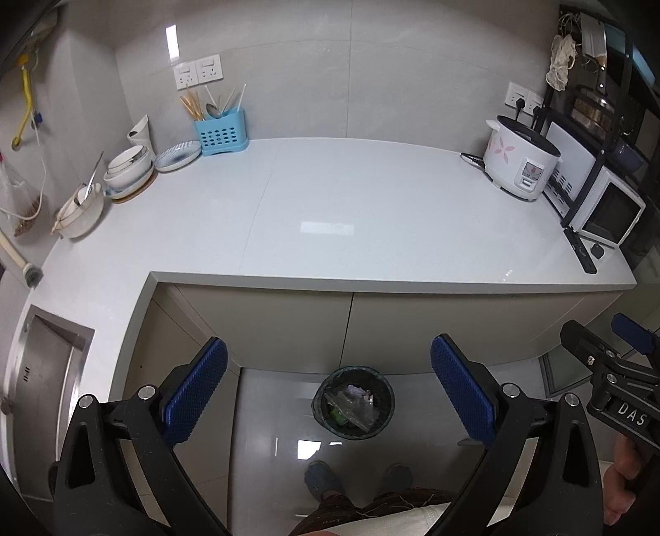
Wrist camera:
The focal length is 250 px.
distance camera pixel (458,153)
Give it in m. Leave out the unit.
0.745
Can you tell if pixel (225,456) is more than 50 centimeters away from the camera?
Yep.
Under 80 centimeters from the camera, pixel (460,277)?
Yep.
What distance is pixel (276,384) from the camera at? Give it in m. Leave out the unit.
1.101
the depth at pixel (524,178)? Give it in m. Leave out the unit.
0.527
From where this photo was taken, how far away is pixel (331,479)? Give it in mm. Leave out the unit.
805
